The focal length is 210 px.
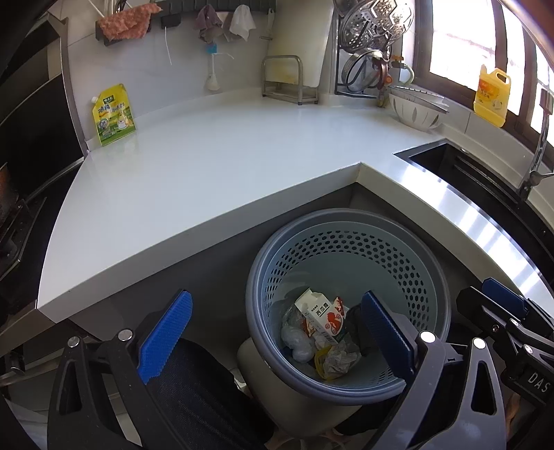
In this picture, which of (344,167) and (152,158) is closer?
(344,167)

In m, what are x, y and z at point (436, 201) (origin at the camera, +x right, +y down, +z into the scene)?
(0.220, -0.043, 0.232)

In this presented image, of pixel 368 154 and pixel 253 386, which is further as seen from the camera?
pixel 253 386

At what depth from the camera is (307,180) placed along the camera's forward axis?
0.828 ft

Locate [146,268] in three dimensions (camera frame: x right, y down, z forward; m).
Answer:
(-0.134, 0.037, 0.187)

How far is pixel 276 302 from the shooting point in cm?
33.4

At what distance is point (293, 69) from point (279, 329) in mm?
708

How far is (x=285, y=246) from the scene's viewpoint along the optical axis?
0.297m

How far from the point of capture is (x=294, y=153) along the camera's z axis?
305 millimetres

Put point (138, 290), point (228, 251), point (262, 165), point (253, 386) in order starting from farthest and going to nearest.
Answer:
point (253, 386) → point (262, 165) → point (228, 251) → point (138, 290)

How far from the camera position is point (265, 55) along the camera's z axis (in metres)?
0.583

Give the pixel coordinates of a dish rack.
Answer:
[371,48]

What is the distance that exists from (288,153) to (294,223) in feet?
0.352

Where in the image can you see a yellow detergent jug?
(492, 97)

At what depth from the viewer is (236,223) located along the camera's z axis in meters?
0.228

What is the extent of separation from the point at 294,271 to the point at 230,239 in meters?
0.150

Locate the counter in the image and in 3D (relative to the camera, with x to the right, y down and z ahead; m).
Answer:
(215, 156), at (-0.096, -0.117, 0.305)

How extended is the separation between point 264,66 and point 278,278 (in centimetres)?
73.3

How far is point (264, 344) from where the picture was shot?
18.7 cm

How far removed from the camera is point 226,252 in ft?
0.842

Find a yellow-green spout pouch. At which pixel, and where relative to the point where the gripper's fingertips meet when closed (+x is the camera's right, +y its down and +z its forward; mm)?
[113,114], offset (-497, -390, 293)

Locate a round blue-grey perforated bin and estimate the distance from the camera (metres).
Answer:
[350,242], 0.349 metres
